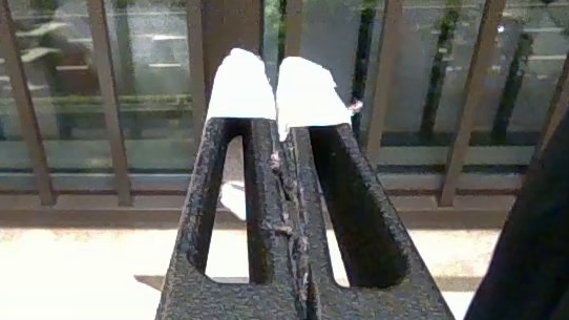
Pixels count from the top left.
Which sits in front relative to the camera, the spot at pixel (203, 1) or the spot at pixel (123, 171)?
Checking the spot at pixel (203, 1) against the spot at pixel (123, 171), the one with less depth is the spot at pixel (203, 1).

Is the spot at pixel (124, 118) less than 0.5 meters from the camera? Return a boolean.
false

Tell me the distance from the viewpoint to the spot at pixel (515, 24). No need to be exact.
Judging by eye, the spot at pixel (515, 24) is 0.91 meters from the camera.

What depth would a depth sensor at the camera report for the spot at pixel (42, 125)? No need to be exact.
From where the picture was taken, the spot at pixel (42, 125) is about 1.01 meters away.

What's the distance to the spot at pixel (163, 127) from the camera position? No need to be exact.
In camera coordinates, the spot at pixel (163, 127) has a depth of 1.03 meters.

The spot at pixel (124, 118) from the spot at pixel (515, 24), distance? No need to be exact.
As the crow flies, the spot at pixel (124, 118) to the spot at pixel (515, 24) is 0.56 meters.

Depth of the spot at pixel (482, 129) from the viewer? No need to be exact.
The range from the camera to the spot at pixel (482, 129) is 1.04 meters.

